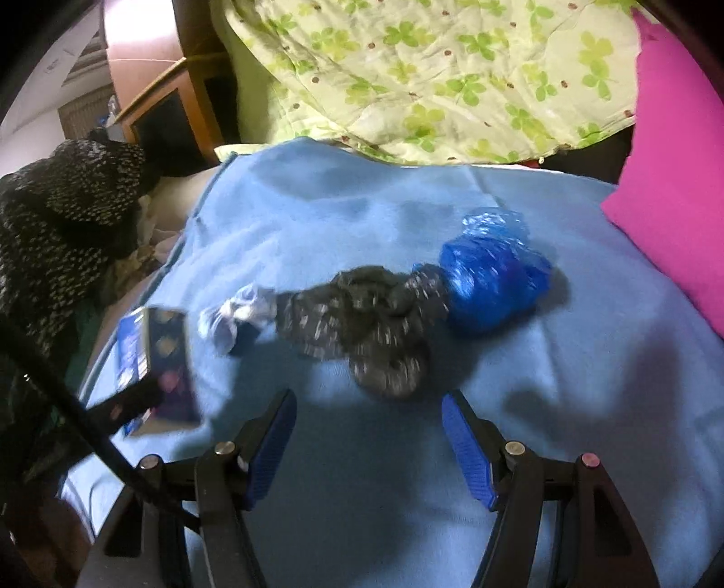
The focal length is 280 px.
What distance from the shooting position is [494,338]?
18.6 cm

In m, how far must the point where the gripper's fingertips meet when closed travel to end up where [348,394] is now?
0.058

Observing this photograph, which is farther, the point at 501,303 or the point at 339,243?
the point at 339,243

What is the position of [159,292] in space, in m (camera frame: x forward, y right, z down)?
(0.335, -0.313, -0.040)

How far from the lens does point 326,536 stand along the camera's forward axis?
0.122m

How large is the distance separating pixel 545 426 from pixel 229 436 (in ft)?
0.710

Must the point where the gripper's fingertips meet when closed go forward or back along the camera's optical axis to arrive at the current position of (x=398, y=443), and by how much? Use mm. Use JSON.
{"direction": "forward", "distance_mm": 24}

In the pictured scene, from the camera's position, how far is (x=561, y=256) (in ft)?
0.748

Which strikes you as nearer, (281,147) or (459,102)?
(281,147)

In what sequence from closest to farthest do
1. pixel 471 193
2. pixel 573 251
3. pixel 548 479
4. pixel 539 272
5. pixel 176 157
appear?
1. pixel 548 479
2. pixel 539 272
3. pixel 573 251
4. pixel 471 193
5. pixel 176 157

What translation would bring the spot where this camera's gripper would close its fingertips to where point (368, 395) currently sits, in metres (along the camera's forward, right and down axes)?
(0.051, 0.000, 0.015)

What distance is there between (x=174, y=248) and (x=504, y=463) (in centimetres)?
53.2

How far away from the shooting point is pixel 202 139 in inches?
23.03

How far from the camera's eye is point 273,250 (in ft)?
1.075

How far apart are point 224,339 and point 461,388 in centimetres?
19.7

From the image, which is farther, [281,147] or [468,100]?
[468,100]

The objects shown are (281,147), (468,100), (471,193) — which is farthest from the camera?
(468,100)

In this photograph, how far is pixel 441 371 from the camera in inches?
7.05

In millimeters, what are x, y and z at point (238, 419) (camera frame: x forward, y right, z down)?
(186, -97, 77)

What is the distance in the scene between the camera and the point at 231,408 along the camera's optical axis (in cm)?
19.4

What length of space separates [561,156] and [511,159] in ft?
0.463

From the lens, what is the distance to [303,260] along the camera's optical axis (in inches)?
11.68

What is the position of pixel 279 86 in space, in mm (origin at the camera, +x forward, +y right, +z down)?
(576, -257, -686)

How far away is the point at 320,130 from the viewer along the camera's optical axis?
2.014ft

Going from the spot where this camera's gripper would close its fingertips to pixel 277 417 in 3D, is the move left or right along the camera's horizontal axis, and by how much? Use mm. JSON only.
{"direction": "left", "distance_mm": 33}

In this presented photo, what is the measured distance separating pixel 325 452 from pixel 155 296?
0.358 metres

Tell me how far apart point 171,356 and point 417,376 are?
0.157 metres
